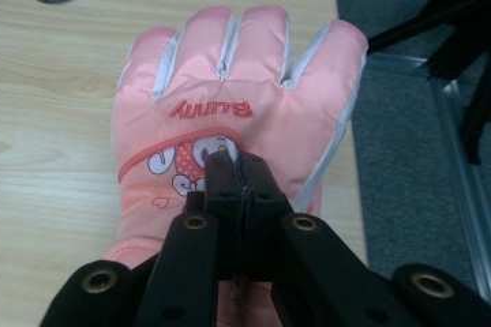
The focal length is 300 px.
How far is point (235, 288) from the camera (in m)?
0.086
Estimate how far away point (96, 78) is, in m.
0.217
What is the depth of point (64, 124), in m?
0.198
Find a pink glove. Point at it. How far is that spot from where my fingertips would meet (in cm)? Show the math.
Where the fingertips would meet: pixel (226, 180), depth: about 11.2 cm
Pink glove: pixel (214, 93), depth: about 14.1 cm
Ahead = object depth - fingertip depth = 14.1 - 11.2 = 2.9 cm
Right of the fingertips: about -0.3 cm
Down from the fingertips: about -4.0 cm
Straight-line distance = sqrt(ahead^2 + right^2 + down^2) = sqrt(2.9^2 + (-0.3)^2 + (-4.0)^2) = 4.9 cm
